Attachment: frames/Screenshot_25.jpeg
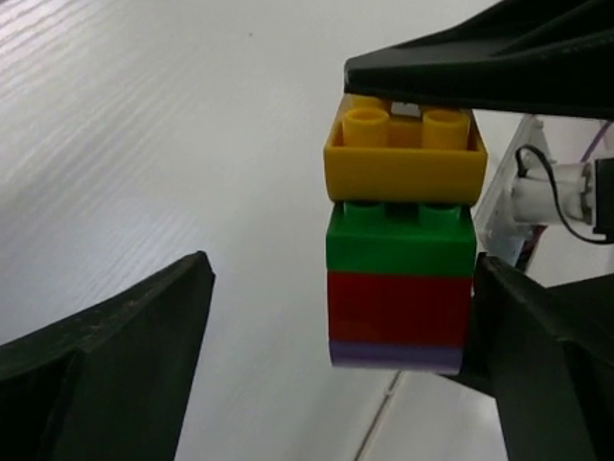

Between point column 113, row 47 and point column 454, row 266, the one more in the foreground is point column 454, row 266.
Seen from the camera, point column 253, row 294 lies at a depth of 33.4 centimeters.
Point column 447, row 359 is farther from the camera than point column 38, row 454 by 4.8 centimeters.
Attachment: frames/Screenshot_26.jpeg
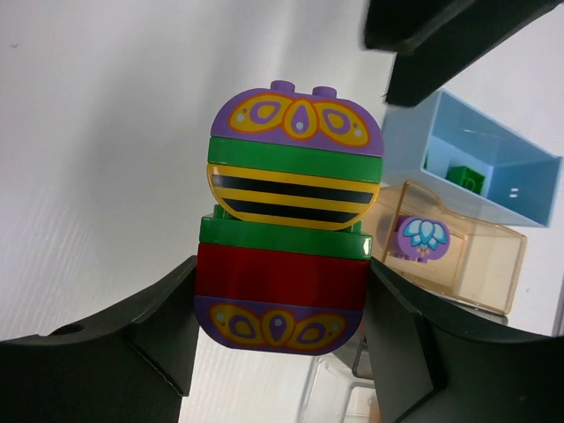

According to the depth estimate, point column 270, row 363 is 31.1 centimeters from the camera.
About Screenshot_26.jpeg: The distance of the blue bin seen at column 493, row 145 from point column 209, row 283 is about 34.7 centimeters.
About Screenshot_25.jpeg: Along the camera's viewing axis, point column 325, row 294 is 37.6 centimeters out.
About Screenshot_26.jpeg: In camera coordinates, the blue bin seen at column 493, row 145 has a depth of 35.5 centimeters.
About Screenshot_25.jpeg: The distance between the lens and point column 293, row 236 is 35.4 centimeters.
